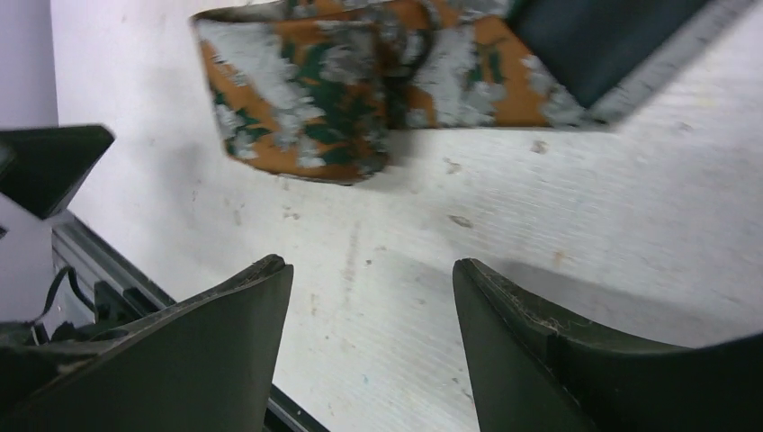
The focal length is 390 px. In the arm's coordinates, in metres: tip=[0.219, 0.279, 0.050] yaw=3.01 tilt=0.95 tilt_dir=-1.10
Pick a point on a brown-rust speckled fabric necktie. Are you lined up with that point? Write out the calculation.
Brown-rust speckled fabric necktie: pixel (335, 71)
Spot straight below the gripper: (429, 244)
Error right in the image ≈ -0.015 m
Error up in the image ≈ 0.072 m
Image right, in the arm's axes = (cos(yaw), sin(yaw)) = (cos(3.01), sin(3.01)) = (-0.991, 0.131)
Image up, in the arm's axes = (-sin(yaw), cos(yaw)) = (-0.131, -0.991)
Move = error right × image right + error up × image up = -0.015 × (-0.991, 0.131) + 0.072 × (-0.131, -0.991) = (0.005, -0.073) m
Target = tip + move = (0.219, 0.279) + (0.005, -0.073) = (0.224, 0.206) m
Distance to move = √(0.005² + (-0.073)²) = 0.073 m
Lined up (within 0.02 m)? 0.073 ≥ 0.02, so no
